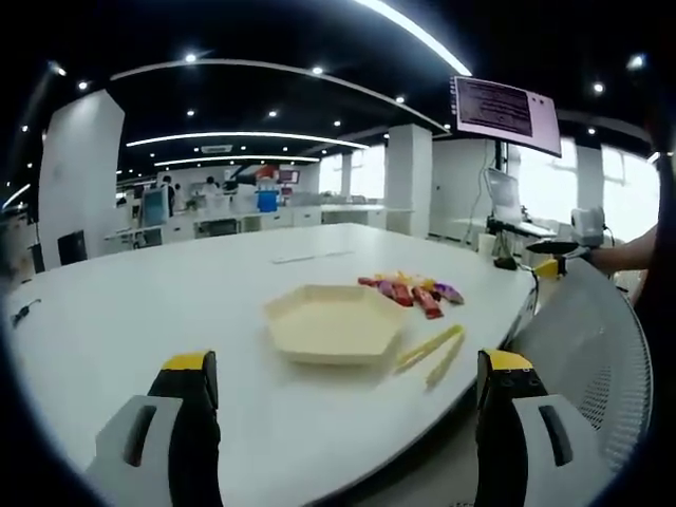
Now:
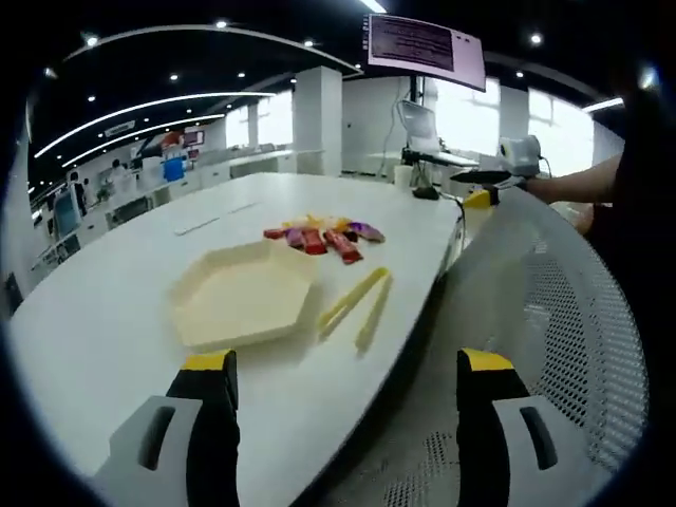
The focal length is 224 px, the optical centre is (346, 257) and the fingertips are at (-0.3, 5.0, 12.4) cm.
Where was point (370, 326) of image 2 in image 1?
[441, 369]
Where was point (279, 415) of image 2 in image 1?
[348, 424]
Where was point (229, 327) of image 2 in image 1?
[320, 347]
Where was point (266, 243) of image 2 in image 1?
[361, 288]
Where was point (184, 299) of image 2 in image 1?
[280, 315]
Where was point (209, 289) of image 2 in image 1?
[306, 313]
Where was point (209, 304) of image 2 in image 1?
[303, 325]
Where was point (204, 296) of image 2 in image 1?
[301, 317]
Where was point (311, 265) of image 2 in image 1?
[398, 314]
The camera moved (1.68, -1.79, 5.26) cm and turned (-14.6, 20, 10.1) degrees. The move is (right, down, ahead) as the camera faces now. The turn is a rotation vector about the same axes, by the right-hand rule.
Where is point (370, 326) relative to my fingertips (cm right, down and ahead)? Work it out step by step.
In image 1: (441, 369)
Lens distortion: too large to triangulate
Estimated depth ≈ 23.5 cm
Right of the camera ≈ 2.7 cm
Down from the camera ≈ 7.5 cm
From the fingertips = (right, down, depth) - fingertips = (2.7, 7.5, 23.5) - (-0.3, 5.0, 12.4) = (3.0, 2.5, 11.1) cm
If I closed now, would that point be between the fingertips? no
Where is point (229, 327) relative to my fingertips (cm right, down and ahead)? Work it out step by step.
In image 1: (320, 347)
Lens distortion: too large to triangulate
Estimated depth ≈ 21.8 cm
Right of the camera ≈ -13.1 cm
Down from the camera ≈ 7.9 cm
From the fingertips = (right, down, depth) - fingertips = (-13.1, 7.9, 21.8) - (-0.3, 5.0, 12.4) = (-12.8, 2.9, 9.4) cm
If I closed now, would that point be between the fingertips? no
